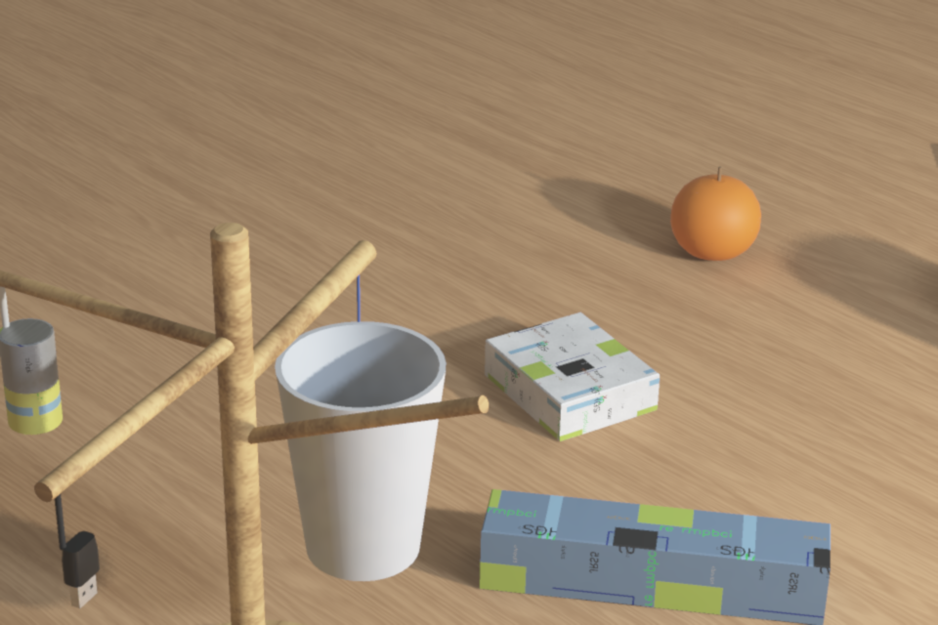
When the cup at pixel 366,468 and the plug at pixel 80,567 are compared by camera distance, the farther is the cup.
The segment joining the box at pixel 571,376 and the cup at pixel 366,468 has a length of 323 millimeters.
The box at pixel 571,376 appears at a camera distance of 1258 millimeters.
